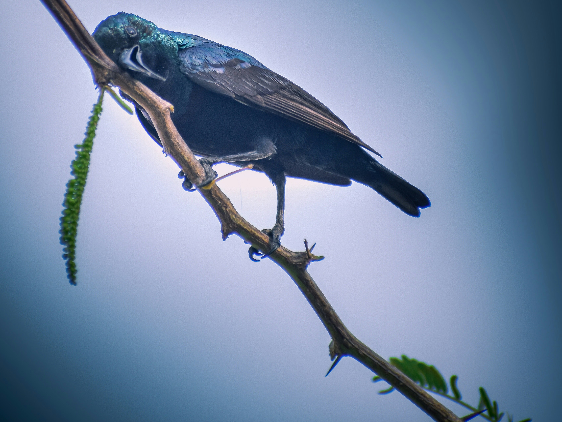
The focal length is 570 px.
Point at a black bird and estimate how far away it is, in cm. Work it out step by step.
Pixel: (248, 115)
Edge pixels: (96, 28), (419, 212)
Span in pixels = sqrt((419 - 96)^2 + (212 - 28)^2) = 372 px
True span: about 8.5 cm
Depth = focal length * true span / span in pixels = 570 * 8.5 / 372 = 13.0 cm
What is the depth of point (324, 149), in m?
0.136
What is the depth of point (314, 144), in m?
0.136
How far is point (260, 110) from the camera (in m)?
0.129
